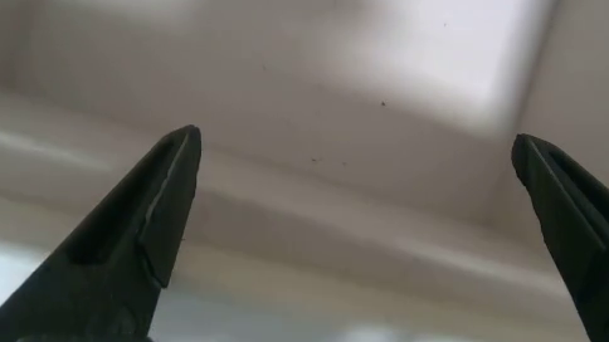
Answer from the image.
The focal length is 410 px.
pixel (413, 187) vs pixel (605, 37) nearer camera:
pixel (605, 37)
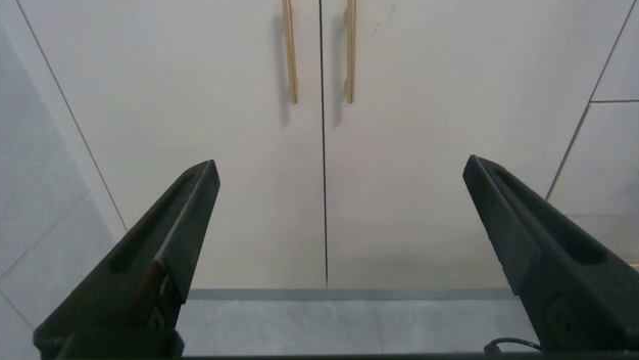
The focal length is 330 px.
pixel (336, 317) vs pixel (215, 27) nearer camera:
pixel (215, 27)
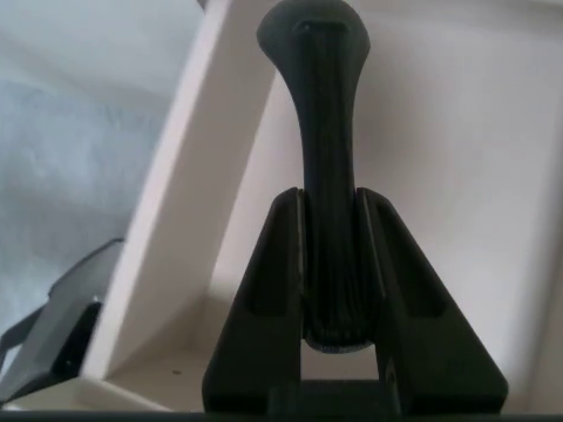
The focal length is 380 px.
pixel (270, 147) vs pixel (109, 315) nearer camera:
pixel (109, 315)
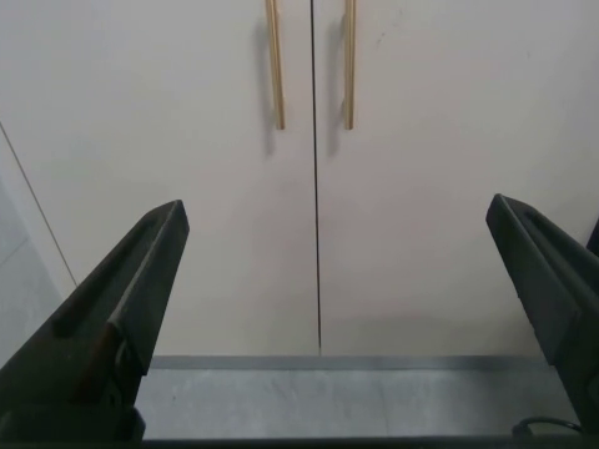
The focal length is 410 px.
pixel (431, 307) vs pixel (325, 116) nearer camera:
pixel (325, 116)
